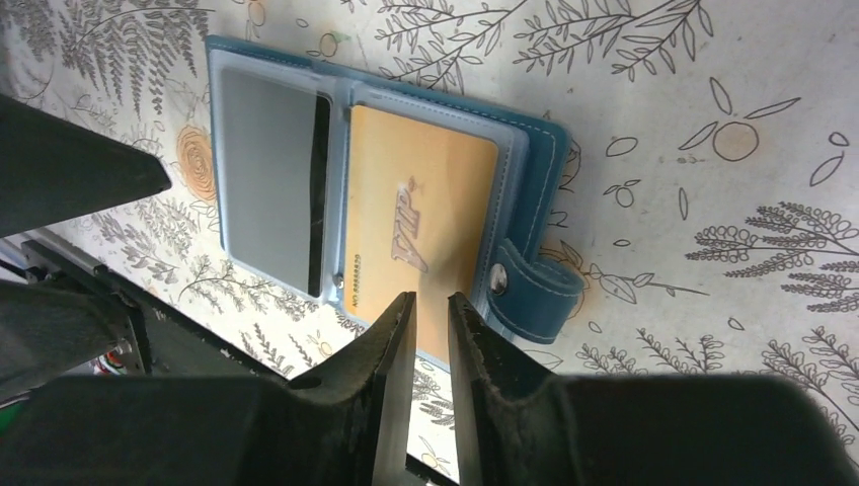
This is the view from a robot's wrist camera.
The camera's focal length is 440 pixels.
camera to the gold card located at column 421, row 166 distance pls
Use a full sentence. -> Along the camera's viewing axis, the gold card located at column 421, row 166 is 6 inches out.
